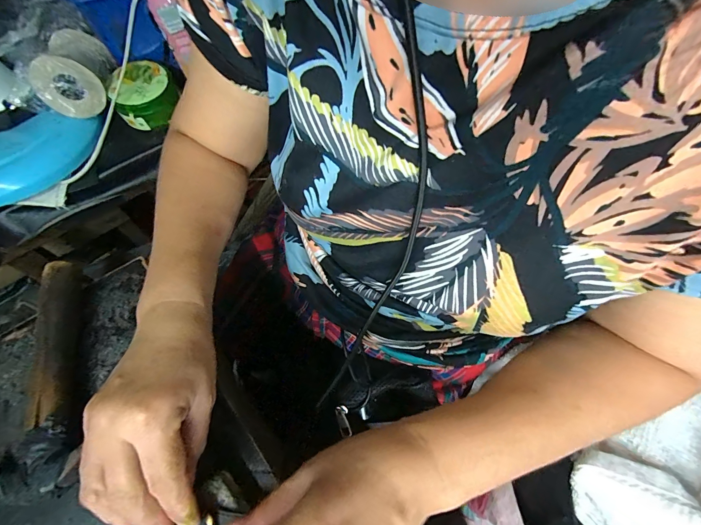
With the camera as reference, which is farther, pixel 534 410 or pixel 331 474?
pixel 534 410

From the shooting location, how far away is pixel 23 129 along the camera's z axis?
1.594 feet

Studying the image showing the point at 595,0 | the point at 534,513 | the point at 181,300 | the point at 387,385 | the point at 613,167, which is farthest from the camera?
the point at 387,385

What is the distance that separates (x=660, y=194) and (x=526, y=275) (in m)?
0.07

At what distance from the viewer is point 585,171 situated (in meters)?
0.15

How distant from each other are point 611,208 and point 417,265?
12.1 centimetres

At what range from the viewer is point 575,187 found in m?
0.16

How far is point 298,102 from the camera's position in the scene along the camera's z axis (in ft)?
0.66

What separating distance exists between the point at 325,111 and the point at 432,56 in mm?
76

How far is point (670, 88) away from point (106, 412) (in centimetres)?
30.6

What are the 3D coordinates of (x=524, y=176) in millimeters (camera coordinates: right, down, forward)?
(89, -44, 165)

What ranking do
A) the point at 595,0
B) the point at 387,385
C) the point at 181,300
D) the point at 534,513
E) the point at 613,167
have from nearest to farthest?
the point at 595,0, the point at 613,167, the point at 181,300, the point at 534,513, the point at 387,385

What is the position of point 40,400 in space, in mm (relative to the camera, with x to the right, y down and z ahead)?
(-232, 103, 243)

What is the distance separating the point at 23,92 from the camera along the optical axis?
462 mm

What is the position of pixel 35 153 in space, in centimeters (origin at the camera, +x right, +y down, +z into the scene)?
(-46.6, -16.1, 48.0)

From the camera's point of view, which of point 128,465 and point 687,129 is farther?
point 128,465

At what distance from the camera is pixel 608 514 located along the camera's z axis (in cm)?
25.1

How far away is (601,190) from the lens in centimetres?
15.3

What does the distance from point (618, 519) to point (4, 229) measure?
0.81 metres

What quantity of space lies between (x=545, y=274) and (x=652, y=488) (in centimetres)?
20.3

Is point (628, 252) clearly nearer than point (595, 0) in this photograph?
No

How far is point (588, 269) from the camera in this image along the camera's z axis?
0.18 metres

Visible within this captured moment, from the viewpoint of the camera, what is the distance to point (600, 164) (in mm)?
146
